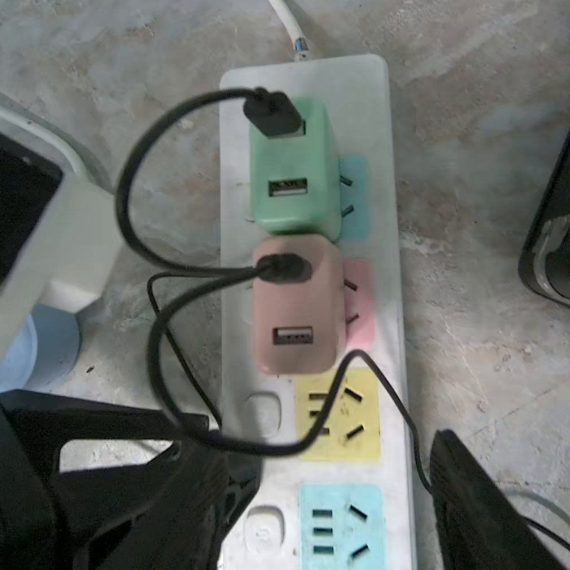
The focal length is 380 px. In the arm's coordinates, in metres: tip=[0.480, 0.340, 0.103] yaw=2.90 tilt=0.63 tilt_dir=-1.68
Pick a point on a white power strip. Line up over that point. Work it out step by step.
White power strip: at (268, 551)
Going straight down, the gripper lands at: (337, 397)
Gap right in the picture ~ -0.028 m
Gap up in the picture ~ -0.056 m
Picture right, in the arm's axes = (cos(yaw), sin(yaw)) = (cos(2.90), sin(2.90)) = (-0.971, 0.239)
Picture up, in the arm's axes = (-sin(yaw), cos(yaw)) = (-0.239, -0.971)
Move = gap right * picture right + gap up * picture up = -0.028 * (-0.971, 0.239) + (-0.056) * (-0.239, -0.971) = (0.041, 0.048) m
Goal = tip + move = (0.480, 0.340) + (0.041, 0.048) = (0.521, 0.388) m
Length of the move = sqrt(0.041**2 + 0.048**2) = 0.063 m
Lined up before the move (within 0.02 m)? 0.063 >= 0.02, so no
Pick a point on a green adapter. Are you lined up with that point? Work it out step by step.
Green adapter: at (295, 161)
Going straight down, the gripper lands at: (337, 397)
Gap right in the picture ~ -0.010 m
Gap up in the picture ~ 0.076 m
Picture right, in the arm's axes = (cos(yaw), sin(yaw)) = (cos(2.90), sin(2.90)) = (-0.971, 0.239)
Picture up, in the arm's axes = (-sin(yaw), cos(yaw)) = (-0.239, -0.971)
Move = gap right * picture right + gap up * picture up = -0.010 * (-0.971, 0.239) + 0.076 * (-0.239, -0.971) = (-0.008, -0.076) m
Goal = tip + move = (0.480, 0.340) + (-0.008, -0.076) = (0.472, 0.264) m
Length of the move = sqrt((-0.008)**2 + (-0.076)**2) = 0.076 m
Lined up (within 0.02 m)? 0.076 >= 0.02, so no
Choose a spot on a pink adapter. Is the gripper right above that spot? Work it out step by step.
Pink adapter: at (298, 309)
Going straight down, the gripper lands at: (337, 397)
Gap right in the picture ~ -0.009 m
Gap up in the picture ~ 0.033 m
Picture right, in the arm's axes = (cos(yaw), sin(yaw)) = (cos(2.90), sin(2.90)) = (-0.971, 0.239)
Picture up, in the arm's axes = (-sin(yaw), cos(yaw)) = (-0.239, -0.971)
Move = gap right * picture right + gap up * picture up = -0.009 * (-0.971, 0.239) + 0.033 * (-0.239, -0.971) = (0.001, -0.034) m
Goal = tip + move = (0.480, 0.340) + (0.001, -0.034) = (0.481, 0.306) m
Length of the move = sqrt(0.001**2 + (-0.034)**2) = 0.034 m
Lined up (within 0.02 m)? 0.034 >= 0.02, so no
